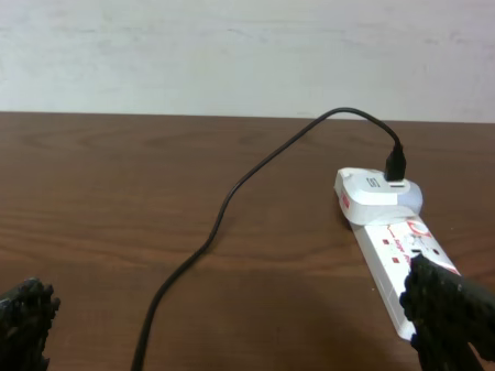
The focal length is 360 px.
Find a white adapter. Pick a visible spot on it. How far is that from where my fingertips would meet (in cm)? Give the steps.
Where the fingertips would meet: pixel (213, 302), depth ≈ 9.5 cm
White adapter: pixel (380, 204), depth ≈ 32.0 cm
Ahead = object depth − fingertip depth = 32.0 − 9.5 = 22.5 cm
Right of the fingertips ≈ 14.9 cm
Down from the fingertips ≈ -0.5 cm
Distance = √(ahead² + right² + down²) = √(22.5² + 14.9² + (-0.5)²) = 27.0 cm
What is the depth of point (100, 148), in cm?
52.2
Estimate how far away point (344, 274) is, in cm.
31.7
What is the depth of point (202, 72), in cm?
58.6
